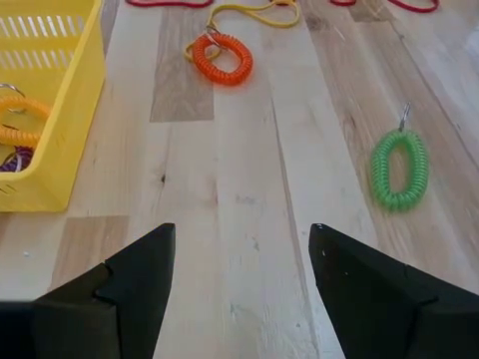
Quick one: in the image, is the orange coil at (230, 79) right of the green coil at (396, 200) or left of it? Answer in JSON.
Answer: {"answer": "left"}
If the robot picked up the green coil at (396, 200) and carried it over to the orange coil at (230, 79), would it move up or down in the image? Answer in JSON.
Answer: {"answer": "up"}
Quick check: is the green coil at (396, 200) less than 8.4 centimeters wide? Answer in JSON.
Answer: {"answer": true}
